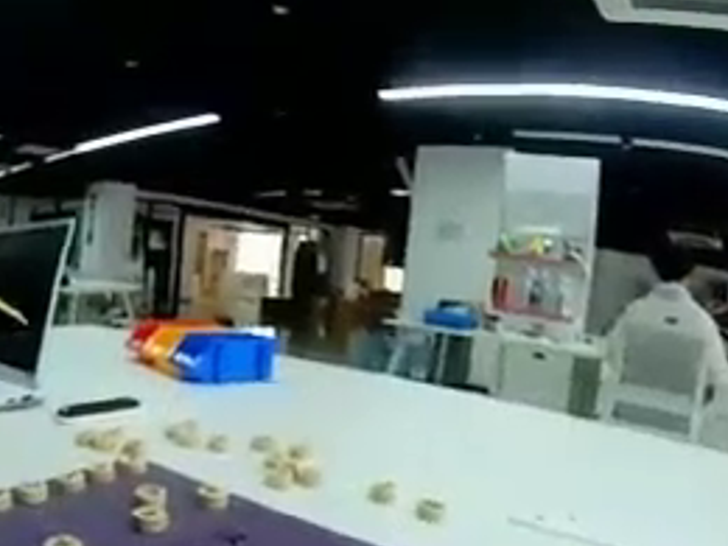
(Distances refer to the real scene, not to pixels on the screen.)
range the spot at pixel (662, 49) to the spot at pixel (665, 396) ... 1.94m
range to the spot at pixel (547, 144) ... 5.24m
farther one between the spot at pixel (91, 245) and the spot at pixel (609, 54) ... the spot at pixel (91, 245)
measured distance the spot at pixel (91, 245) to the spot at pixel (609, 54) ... 4.56m
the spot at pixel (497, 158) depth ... 5.26m
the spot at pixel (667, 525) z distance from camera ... 0.51m
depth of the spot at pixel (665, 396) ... 2.46m
